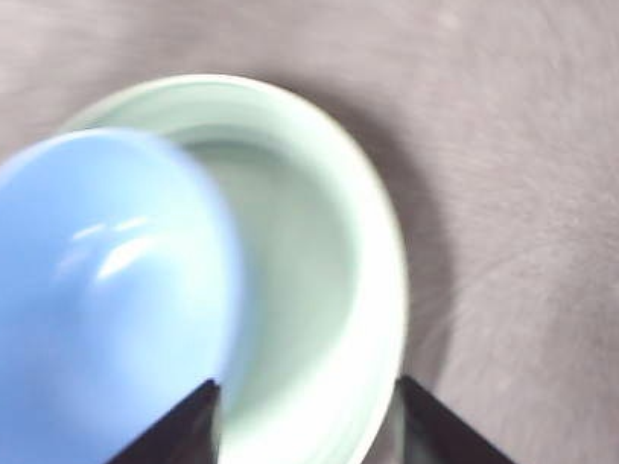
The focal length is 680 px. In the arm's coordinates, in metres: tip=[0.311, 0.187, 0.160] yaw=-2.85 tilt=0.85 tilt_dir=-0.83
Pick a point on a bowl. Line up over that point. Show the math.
Bowl: pixel (66, 314)
Going straight down, the gripper lands at: (475, 452)
Offset right in the picture ≈ -0.163 m
Offset up in the picture ≈ 0.058 m
Picture right, in the arm's axes = (cos(yaw), sin(yaw)) = (cos(-2.85), sin(-2.85)) = (-0.958, -0.287)
Picture up, in the arm's axes = (-sin(yaw), cos(yaw)) = (0.287, -0.958)
Move = offset right × picture right + offset up × picture up = -0.163 × (-0.958, -0.287) + 0.058 × (0.287, -0.958) = (0.173, -0.009) m
New position = tip + move = (0.311, 0.187) + (0.173, -0.009) = (0.484, 0.178) m
Distance to move = √(0.173² + (-0.009)²) = 0.173 m
Lined up before moving (within 0.02 m)? 0.173 ≥ 0.02, so no
